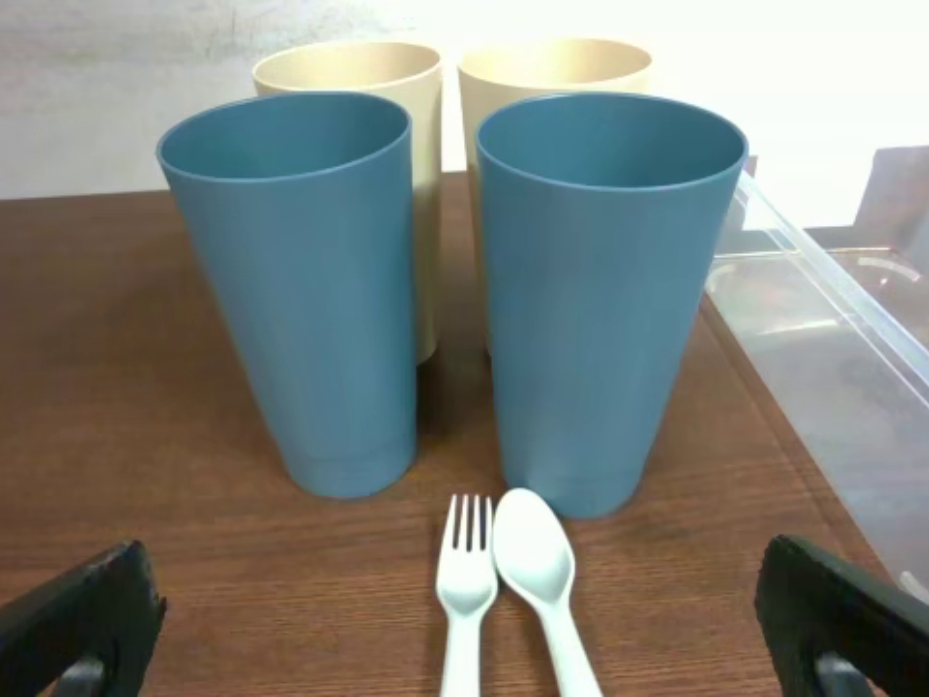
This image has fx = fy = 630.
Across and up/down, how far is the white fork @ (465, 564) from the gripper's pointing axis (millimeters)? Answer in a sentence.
It's 1 mm to the right and 128 mm down in the gripper's frame.
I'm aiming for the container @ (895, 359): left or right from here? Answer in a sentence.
In this image, the container @ (895, 359) sits on the gripper's right.
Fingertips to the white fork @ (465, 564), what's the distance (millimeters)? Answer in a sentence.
Right now, the white fork @ (465, 564) is 182 mm from the gripper tips.
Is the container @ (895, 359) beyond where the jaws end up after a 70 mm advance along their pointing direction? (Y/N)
Y
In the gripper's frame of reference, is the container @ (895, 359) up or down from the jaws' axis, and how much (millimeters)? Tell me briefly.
Move the gripper 30 mm down.
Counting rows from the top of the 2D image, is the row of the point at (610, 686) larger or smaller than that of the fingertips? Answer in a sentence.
The row number is larger for the point at (610, 686).
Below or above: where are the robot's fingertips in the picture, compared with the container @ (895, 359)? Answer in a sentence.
The robot's fingertips appear below the container @ (895, 359) in the picture.
